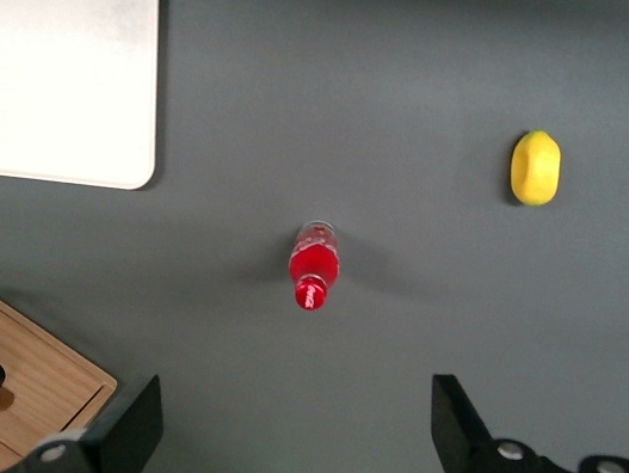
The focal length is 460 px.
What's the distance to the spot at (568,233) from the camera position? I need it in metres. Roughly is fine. 0.58 m
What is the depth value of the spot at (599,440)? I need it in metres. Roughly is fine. 0.66 m
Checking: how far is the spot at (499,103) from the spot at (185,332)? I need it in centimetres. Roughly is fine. 50 cm
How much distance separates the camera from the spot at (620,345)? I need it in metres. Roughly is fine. 0.62 m
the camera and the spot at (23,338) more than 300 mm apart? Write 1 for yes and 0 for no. 1
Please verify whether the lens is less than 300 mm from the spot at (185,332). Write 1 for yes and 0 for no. 0
